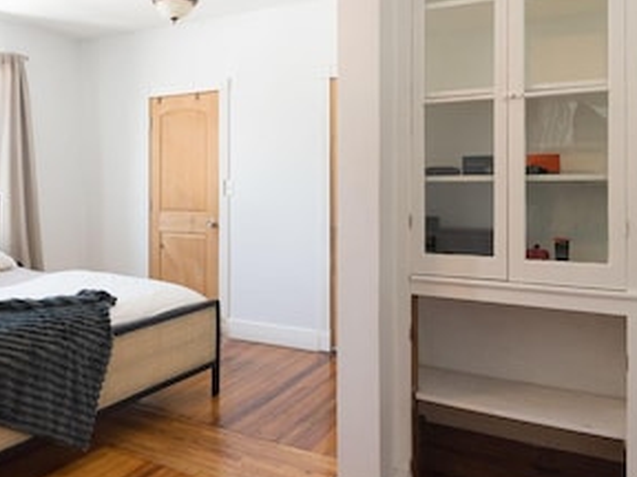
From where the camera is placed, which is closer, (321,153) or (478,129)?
(478,129)

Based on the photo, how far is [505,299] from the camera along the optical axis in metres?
2.31

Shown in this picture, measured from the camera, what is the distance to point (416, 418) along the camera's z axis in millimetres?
2490

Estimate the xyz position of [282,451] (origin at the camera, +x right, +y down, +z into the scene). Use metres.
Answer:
(-0.19, 0.99, 2.88)

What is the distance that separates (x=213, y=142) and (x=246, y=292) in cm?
128

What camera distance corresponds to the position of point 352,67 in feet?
7.33

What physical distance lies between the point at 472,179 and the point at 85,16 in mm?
3712

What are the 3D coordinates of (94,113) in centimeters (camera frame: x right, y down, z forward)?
(-215, -120, 551)

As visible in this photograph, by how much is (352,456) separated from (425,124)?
1222mm

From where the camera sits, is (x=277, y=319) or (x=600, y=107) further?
(x=277, y=319)

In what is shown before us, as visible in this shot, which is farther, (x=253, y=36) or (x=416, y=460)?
(x=253, y=36)

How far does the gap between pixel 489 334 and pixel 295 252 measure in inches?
89.2

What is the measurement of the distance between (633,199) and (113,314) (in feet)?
6.84

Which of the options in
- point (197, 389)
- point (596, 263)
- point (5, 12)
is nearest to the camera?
point (596, 263)

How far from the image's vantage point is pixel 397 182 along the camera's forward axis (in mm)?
2333

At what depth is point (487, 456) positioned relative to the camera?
106 inches

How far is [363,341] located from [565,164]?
90cm

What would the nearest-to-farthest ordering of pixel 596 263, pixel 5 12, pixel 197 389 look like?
pixel 596 263
pixel 197 389
pixel 5 12

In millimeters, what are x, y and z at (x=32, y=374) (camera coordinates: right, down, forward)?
(-1107, 532, 2183)

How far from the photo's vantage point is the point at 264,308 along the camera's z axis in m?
4.90

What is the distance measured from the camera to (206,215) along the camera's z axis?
201 inches

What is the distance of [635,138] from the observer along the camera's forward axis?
216 centimetres

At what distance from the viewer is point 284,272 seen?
4827 mm
